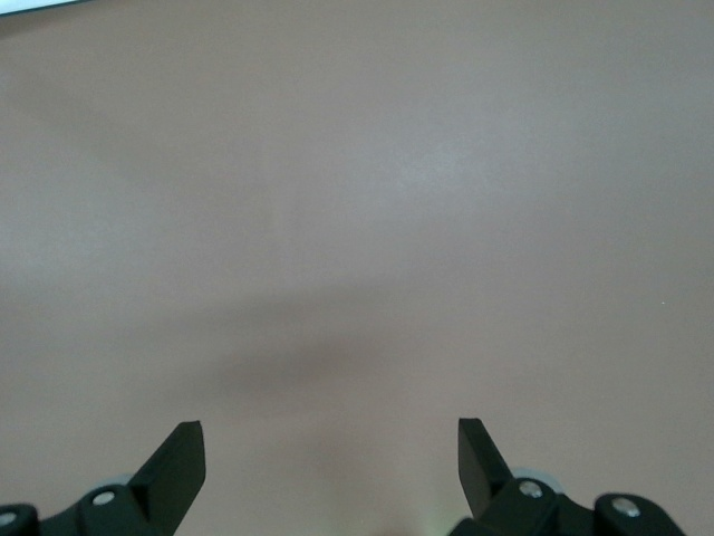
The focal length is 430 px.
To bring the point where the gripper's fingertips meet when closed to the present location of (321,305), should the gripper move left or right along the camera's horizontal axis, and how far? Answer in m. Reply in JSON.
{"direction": "left", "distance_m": 0.048}

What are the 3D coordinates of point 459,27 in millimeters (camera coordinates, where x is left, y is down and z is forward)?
(-142, -347, 614)

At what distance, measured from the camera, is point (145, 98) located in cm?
64.8

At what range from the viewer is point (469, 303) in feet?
2.17

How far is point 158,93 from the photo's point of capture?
25.44 inches

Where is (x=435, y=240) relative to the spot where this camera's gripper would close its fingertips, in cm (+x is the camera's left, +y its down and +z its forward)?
(-12.5, -10.4, 48.8)

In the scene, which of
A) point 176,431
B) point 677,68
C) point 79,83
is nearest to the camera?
point 176,431

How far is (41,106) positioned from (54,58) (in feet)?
0.24

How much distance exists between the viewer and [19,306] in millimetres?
698

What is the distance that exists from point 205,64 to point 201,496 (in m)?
0.69

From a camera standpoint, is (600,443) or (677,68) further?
(600,443)

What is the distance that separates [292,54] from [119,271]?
430 mm

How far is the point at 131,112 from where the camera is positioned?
25.65 inches

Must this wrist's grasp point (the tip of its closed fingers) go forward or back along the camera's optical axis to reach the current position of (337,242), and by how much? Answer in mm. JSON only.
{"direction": "forward", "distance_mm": 496}

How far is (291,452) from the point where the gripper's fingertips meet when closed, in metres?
0.60

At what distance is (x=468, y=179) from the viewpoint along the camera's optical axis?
639 millimetres

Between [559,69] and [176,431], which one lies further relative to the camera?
[559,69]

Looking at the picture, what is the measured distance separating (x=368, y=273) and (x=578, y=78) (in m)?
0.41

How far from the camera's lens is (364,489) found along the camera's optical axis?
705 millimetres

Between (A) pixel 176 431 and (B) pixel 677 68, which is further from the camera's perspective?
(B) pixel 677 68

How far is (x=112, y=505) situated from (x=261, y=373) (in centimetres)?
60.7

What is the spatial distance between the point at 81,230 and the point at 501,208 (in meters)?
0.65

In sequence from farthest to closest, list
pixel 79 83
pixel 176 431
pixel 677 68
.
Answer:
pixel 79 83 → pixel 677 68 → pixel 176 431

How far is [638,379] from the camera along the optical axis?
2.170 feet

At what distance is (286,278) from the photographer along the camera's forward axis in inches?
26.37

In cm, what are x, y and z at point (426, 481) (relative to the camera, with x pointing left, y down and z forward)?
(-10.9, 34.5, 69.8)

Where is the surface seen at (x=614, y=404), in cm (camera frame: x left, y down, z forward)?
(-39.7, 21.1, 66.8)
